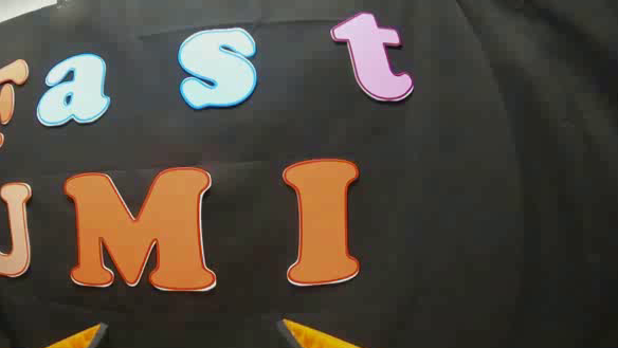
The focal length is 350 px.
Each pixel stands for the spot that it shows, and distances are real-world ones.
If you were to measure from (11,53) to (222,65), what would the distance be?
27.16 inches

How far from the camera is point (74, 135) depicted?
679 mm

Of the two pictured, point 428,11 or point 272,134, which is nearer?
point 272,134

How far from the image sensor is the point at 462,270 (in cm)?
77.8

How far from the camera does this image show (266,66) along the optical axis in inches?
30.57

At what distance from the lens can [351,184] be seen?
767 millimetres

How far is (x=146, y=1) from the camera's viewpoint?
75.9 cm

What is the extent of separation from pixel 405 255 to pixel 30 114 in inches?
41.34

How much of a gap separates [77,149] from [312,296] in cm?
68.9

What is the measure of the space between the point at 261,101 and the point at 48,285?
0.76 m

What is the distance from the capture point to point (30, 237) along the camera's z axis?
62.6 cm

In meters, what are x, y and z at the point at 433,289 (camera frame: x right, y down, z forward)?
(0.333, 0.309, 0.765)

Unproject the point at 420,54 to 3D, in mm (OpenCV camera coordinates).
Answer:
(330, -352, 842)

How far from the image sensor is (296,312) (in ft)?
2.34

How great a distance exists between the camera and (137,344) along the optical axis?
2.105ft

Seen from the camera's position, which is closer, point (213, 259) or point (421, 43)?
point (213, 259)

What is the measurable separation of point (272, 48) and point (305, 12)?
16.7cm

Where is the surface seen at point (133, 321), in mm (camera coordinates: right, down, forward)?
(-381, 402, 649)

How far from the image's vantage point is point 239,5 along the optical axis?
2.605 feet

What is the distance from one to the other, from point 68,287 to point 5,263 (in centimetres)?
22.3
